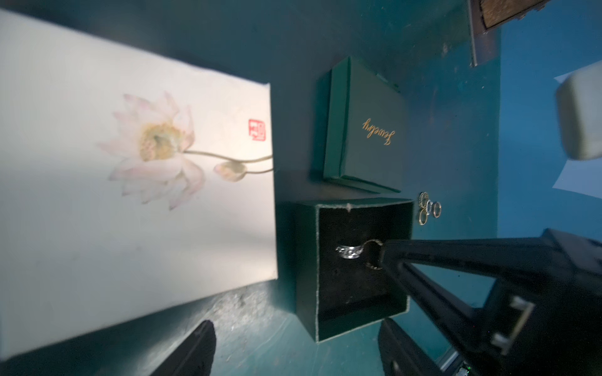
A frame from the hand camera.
Is the green box near <367, 114> located at the right of the gripper, in this picture?
A: Yes
B: No
Answer: A
Distance from the end of the fingers to the flower near <155, 173>, please.
A: 81 mm
B: 56 mm
Answer: A
Does pointing the jaws straight at the green box near <367, 114> require an upward or a downward shift in the gripper camera image?
A: up
B: down
Answer: A
gripper pushed 50 mm where it points... still short of the green box near <367, 114>?
A: No
B: Yes
Answer: B
